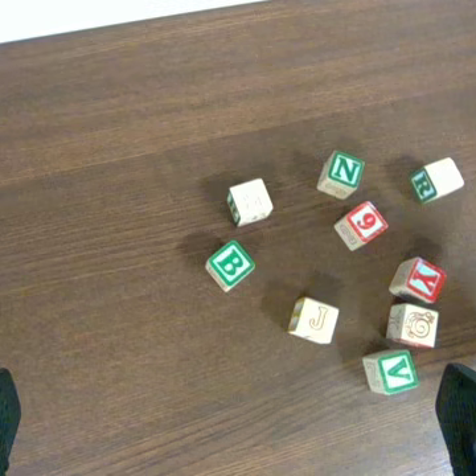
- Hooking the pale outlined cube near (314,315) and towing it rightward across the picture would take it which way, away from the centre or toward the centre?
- away from the centre
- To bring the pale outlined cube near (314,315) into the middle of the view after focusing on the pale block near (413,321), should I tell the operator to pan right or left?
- left
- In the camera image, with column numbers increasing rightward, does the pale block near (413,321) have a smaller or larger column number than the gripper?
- larger
